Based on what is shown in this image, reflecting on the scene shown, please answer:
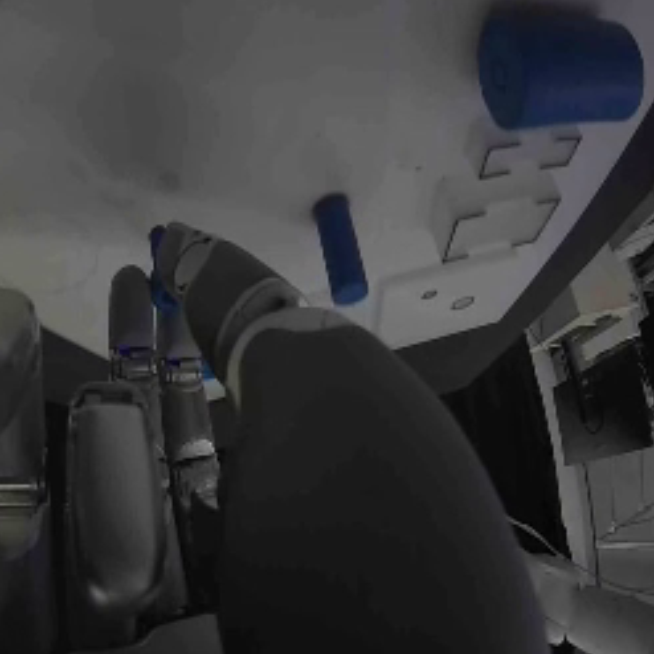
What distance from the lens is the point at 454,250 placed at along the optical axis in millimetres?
206

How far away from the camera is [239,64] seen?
9.5 centimetres

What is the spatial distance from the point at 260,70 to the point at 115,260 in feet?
0.38

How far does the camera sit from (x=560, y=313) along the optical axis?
1418mm

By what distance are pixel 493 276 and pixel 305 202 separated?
195mm

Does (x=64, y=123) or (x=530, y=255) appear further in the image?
(x=530, y=255)

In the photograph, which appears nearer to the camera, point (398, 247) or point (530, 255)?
point (398, 247)

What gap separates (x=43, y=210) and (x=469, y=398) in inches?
60.24

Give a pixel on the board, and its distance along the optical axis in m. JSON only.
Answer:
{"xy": [99, 86], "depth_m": 0.082}

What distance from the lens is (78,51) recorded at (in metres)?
0.07

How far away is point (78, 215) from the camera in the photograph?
0.13m

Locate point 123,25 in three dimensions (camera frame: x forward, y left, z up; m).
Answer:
(0.072, 0.048, 0.066)

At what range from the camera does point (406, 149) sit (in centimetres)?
16.2

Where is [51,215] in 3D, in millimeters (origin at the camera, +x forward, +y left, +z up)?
(123, 116, 44)

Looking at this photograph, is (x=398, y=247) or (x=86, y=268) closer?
(x=86, y=268)

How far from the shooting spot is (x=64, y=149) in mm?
93

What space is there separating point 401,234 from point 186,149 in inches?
5.50

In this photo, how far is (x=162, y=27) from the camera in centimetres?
7.7
